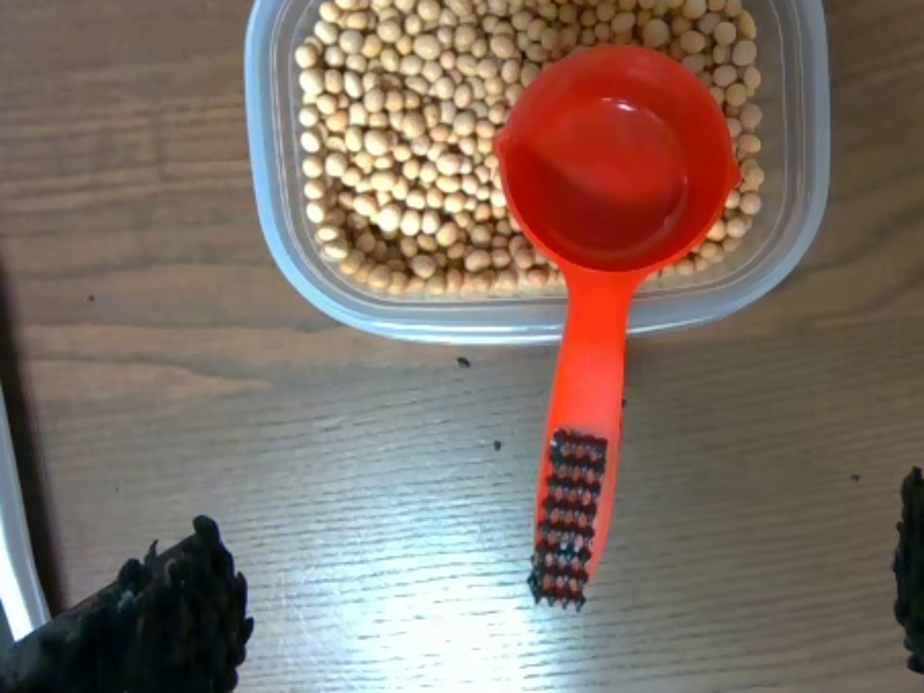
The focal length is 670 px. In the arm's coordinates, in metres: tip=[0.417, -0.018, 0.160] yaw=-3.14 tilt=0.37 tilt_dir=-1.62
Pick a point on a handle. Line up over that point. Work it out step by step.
Handle: at (593, 350)
Going straight down, the gripper lands at: (538, 432)
Error right in the image ≈ 0.015 m
Error up in the image ≈ 0.023 m
Image right, in the arm's axes = (cos(yaw), sin(yaw)) = (cos(-3.14), sin(-3.14)) = (-1.000, -0.002)
Image up, in the arm's axes = (-sin(yaw), cos(yaw)) = (0.002, -1.000)
Move = error right × image right + error up × image up = 0.015 × (-1.000, -0.002) + 0.023 × (0.002, -1.000) = (-0.015, -0.023) m
Goal = tip + move = (0.417, -0.018) + (-0.015, -0.023) = (0.402, -0.041) m
Length of the move = √((-0.015)² + (-0.023)²) = 0.027 m
Lined up already (within 0.02 m)? 0.027 ≥ 0.02, so no
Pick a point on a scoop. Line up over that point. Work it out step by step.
Scoop: at (616, 156)
Going straight down, the gripper lands at: (538, 432)
Error right in the image ≈ 0.022 m
Error up in the image ≈ 0.079 m
Image right, in the arm's axes = (cos(yaw), sin(yaw)) = (cos(-3.14), sin(-3.14)) = (-1.000, -0.002)
Image up, in the arm's axes = (-sin(yaw), cos(yaw)) = (0.002, -1.000)
Move = error right × image right + error up × image up = 0.022 × (-1.000, -0.002) + 0.079 × (0.002, -1.000) = (-0.022, -0.079) m
Goal = tip + move = (0.417, -0.018) + (-0.022, -0.079) = (0.395, -0.097) m
Length of the move = √((-0.022)² + (-0.079)²) = 0.082 m
Lined up already (within 0.02 m)? 0.082 ≥ 0.02, so no
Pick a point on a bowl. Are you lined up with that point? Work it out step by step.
Bowl: at (679, 301)
Going straight down, the gripper lands at: (538, 432)
Error right in the image ≈ 0.041 m
Error up in the image ≈ 0.037 m
Image right, in the arm's axes = (cos(yaw), sin(yaw)) = (cos(-3.14), sin(-3.14)) = (-1.000, -0.002)
Image up, in the arm's axes = (-sin(yaw), cos(yaw)) = (0.002, -1.000)
Move = error right × image right + error up × image up = 0.041 × (-1.000, -0.002) + 0.037 × (0.002, -1.000) = (-0.041, -0.037) m
Goal = tip + move = (0.417, -0.018) + (-0.041, -0.037) = (0.376, -0.055) m
Length of the move = √((-0.041)² + (-0.037)²) = 0.055 m
Lined up (within 0.02 m)? 0.055 ≥ 0.02, so no
